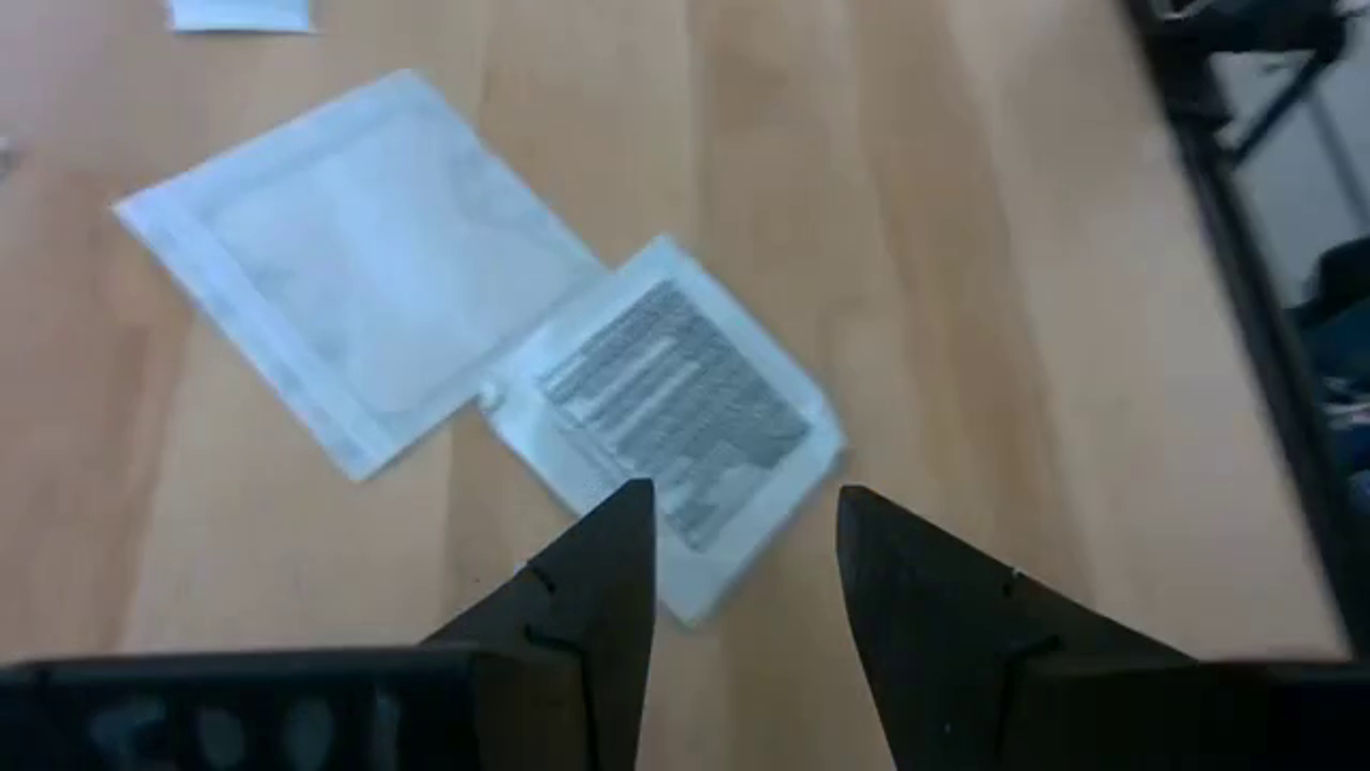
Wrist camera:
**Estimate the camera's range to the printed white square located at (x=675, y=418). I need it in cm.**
12.8 centimetres

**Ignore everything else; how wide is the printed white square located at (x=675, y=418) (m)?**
0.057 metres

